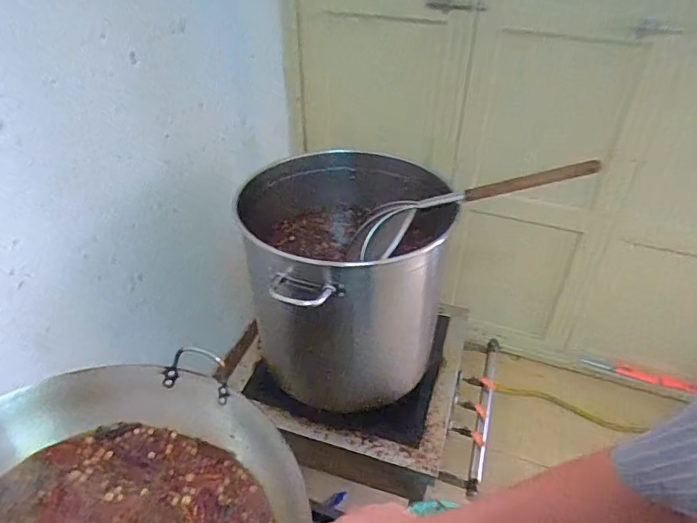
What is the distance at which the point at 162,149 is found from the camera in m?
1.15

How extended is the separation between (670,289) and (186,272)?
1345mm

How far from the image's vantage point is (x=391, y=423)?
46.78 inches

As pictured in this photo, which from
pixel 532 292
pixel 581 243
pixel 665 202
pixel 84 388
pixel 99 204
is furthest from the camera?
pixel 532 292

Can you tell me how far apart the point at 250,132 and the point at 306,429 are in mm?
886

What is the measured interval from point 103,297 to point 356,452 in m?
0.68

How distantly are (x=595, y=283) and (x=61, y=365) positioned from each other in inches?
55.68

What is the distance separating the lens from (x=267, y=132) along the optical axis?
1520mm

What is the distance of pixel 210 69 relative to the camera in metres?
1.29

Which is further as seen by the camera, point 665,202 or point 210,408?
point 665,202

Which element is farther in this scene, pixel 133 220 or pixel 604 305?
pixel 604 305

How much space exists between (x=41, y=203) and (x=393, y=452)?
2.916ft

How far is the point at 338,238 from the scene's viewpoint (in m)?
1.25

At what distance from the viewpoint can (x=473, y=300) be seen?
1.55m

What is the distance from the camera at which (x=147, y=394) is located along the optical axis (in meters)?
0.78

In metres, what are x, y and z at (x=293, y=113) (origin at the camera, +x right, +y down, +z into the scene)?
(-0.166, -0.454, 1.491)

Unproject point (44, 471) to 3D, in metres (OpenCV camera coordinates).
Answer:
(-0.440, 0.305, 0.711)

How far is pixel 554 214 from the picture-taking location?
4.355 feet

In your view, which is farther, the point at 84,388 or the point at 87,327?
the point at 87,327

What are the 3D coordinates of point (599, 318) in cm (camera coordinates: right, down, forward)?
(78.0, 17.7, 149.8)

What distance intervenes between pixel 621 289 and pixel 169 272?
4.181 feet

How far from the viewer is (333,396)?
1209 millimetres

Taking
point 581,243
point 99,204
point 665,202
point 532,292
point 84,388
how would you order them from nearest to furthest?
point 84,388, point 99,204, point 665,202, point 581,243, point 532,292
